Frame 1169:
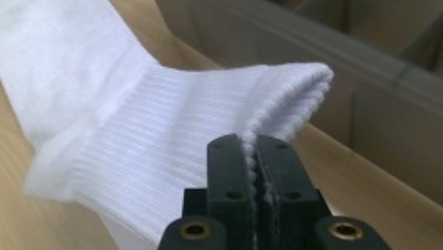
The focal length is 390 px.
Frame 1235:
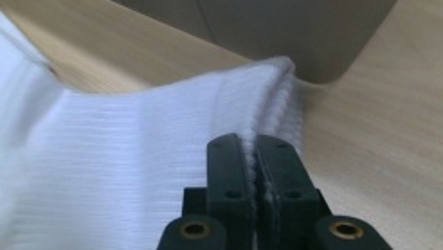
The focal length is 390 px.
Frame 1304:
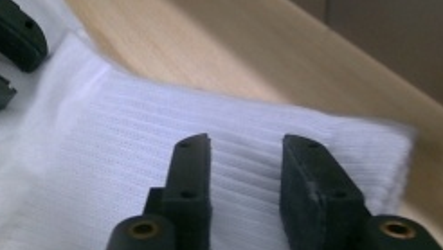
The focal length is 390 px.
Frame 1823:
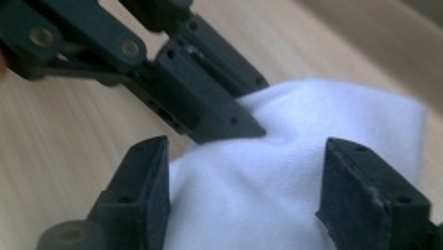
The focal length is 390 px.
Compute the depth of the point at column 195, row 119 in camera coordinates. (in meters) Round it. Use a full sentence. In camera coordinates, the point at column 195, row 119 has a depth of 0.11 metres.
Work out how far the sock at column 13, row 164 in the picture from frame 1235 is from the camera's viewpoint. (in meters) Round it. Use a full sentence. The sock at column 13, row 164 in the picture from frame 1235 has a depth from the camera of 0.15 metres.
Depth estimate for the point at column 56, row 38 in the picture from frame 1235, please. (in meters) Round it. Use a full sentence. The depth of the point at column 56, row 38 in the picture from frame 1235 is 0.20 metres.
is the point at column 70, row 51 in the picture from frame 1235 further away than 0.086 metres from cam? yes
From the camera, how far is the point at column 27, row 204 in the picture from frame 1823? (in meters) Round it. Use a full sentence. In camera coordinates, the point at column 27, row 204 in the picture from frame 1823 has a depth of 0.16 metres.
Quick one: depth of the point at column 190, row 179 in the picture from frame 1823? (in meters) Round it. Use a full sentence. The point at column 190, row 179 in the picture from frame 1823 is at a depth of 0.09 metres.
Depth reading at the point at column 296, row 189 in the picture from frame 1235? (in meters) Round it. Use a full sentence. The range from the camera to the point at column 296, row 189 in the picture from frame 1235 is 0.08 metres.
